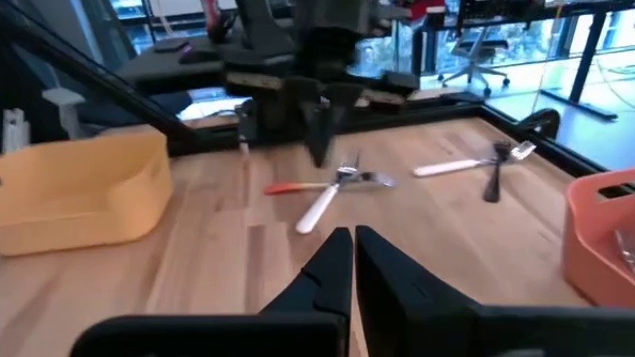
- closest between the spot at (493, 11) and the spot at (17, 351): the spot at (17, 351)
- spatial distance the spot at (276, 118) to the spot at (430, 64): 10.6 feet
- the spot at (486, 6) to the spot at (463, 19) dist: 0.5 feet
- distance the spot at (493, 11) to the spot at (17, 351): 8.0 feet
